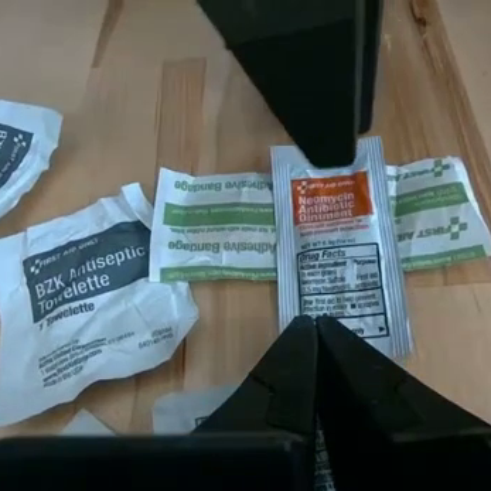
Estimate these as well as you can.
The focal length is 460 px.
> Can you tell whether the small white packet seen at (215,231) is broader than 20 mm?
[A] Yes
[B] No
A
> depth of the small white packet seen at (215,231)
[A] 57 mm
[B] 122 mm
B
